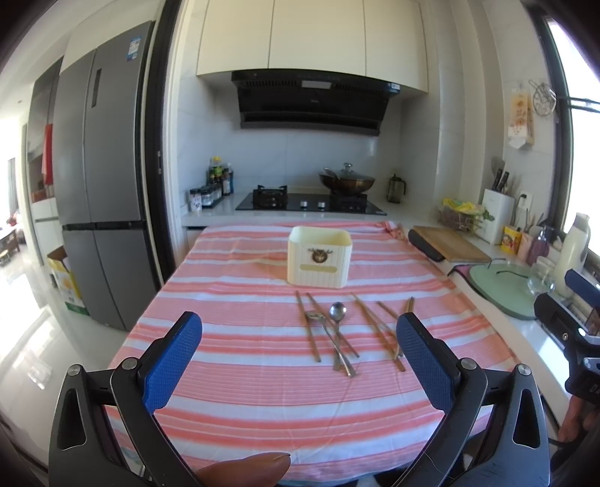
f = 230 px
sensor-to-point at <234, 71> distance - 880 mm.
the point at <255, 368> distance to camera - 359 mm.
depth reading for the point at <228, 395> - 300 mm.
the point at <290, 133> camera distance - 1363 mm.
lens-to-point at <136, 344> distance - 360 mm.
